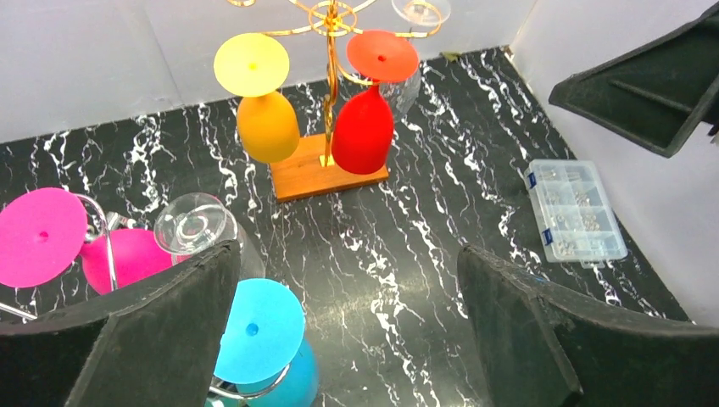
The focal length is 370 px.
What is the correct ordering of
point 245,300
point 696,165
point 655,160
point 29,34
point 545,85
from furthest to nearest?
point 545,85 > point 655,160 > point 696,165 > point 29,34 > point 245,300

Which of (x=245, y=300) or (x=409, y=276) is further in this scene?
(x=409, y=276)

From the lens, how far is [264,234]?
642 millimetres

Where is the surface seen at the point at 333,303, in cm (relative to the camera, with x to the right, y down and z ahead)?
(-3.1, 15.9, 60.2)

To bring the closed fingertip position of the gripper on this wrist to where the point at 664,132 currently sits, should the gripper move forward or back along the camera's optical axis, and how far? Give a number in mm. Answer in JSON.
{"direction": "forward", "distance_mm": 48}

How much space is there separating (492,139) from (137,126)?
28.45 inches

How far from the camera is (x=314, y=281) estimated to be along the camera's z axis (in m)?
0.615

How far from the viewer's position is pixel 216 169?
2.253ft

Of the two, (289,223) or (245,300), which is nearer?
(245,300)

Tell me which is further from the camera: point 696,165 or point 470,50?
point 470,50

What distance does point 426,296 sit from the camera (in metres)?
0.623

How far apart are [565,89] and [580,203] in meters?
0.558

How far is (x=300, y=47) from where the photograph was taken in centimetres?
71.8

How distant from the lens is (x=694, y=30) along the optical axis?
176mm

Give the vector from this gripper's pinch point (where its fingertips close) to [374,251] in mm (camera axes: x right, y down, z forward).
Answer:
(40, 60, 499)

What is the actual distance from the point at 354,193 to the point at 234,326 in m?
0.455

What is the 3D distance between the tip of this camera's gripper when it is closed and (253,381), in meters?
0.143

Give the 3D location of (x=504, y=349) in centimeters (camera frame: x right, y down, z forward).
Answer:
(4.4, 4.1, 10.5)

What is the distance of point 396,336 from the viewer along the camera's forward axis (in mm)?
591

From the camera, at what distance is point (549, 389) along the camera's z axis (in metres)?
0.082

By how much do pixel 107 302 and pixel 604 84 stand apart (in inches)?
10.19

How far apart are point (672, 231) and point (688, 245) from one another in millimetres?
31

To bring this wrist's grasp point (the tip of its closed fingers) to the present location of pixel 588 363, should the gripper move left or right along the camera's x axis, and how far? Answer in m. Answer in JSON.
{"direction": "right", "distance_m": 0.047}

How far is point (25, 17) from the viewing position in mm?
514

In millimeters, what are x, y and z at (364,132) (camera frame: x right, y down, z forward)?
(14, -90, 445)

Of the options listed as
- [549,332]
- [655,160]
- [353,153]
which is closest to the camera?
[549,332]

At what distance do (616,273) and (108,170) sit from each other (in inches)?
37.76
